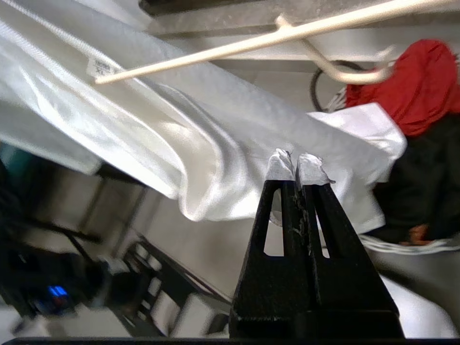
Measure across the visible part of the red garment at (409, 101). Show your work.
True span ≈ 12.3 cm
Edges: (393, 67), (424, 131)
Span in the image = √((424 − 393)² + (131 − 67)²) = 71 px
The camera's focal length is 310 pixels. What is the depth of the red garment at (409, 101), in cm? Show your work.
Depth = focal length × true span ÷ span in the image = 310 × 12.3 ÷ 71 = 53.7 cm
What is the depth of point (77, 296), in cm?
49.9
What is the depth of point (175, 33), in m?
1.16
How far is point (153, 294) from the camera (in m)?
0.58
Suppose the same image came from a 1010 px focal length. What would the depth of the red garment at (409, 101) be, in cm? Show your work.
Depth = focal length × true span ÷ span in the image = 1010 × 12.3 ÷ 71 = 175.0 cm
